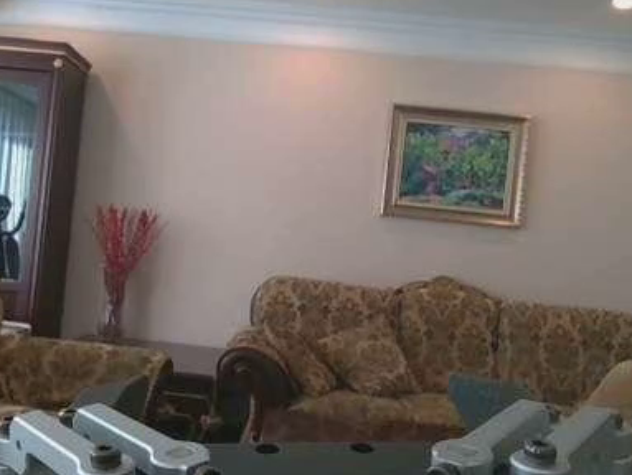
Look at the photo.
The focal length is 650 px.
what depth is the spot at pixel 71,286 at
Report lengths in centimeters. 372.0
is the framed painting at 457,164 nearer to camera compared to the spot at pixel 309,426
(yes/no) No
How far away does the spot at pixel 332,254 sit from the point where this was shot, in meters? 3.784
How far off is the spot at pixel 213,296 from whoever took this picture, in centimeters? 375.0
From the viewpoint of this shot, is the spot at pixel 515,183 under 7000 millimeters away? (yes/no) Yes
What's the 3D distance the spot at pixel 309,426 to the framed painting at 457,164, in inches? 72.7
